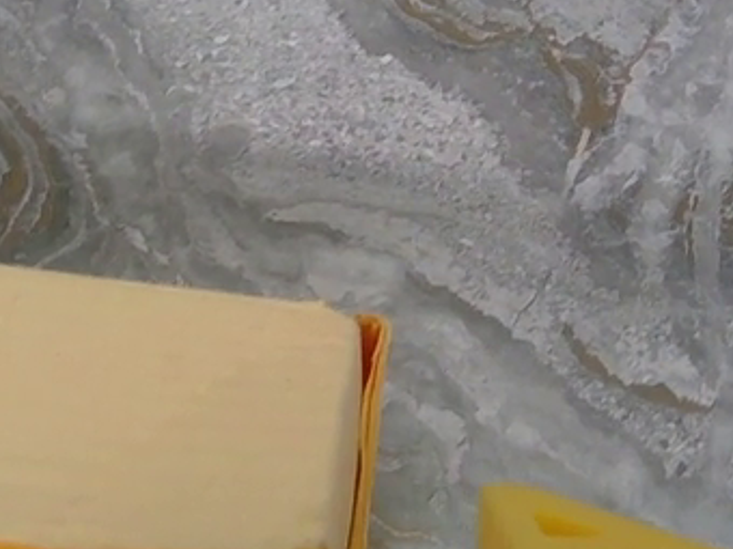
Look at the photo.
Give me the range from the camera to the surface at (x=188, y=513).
In camera coordinates, the surface at (x=188, y=513) has a depth of 86 millimeters.

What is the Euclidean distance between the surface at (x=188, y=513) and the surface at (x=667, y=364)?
A string stretched from the surface at (x=188, y=513) to the surface at (x=667, y=364) would measure 156 millimeters.

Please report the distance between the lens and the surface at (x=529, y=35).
The camera is separated from the surface at (x=529, y=35) by 239 millimeters.

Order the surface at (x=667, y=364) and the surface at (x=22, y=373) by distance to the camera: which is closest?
In the depth comparison of the surface at (x=667, y=364) and the surface at (x=22, y=373), the closer one is the surface at (x=22, y=373).

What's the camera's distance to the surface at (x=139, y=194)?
The surface at (x=139, y=194) is at a depth of 220 millimeters.

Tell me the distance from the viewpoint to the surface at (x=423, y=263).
The range from the camera to the surface at (x=423, y=263) is 218 millimeters.

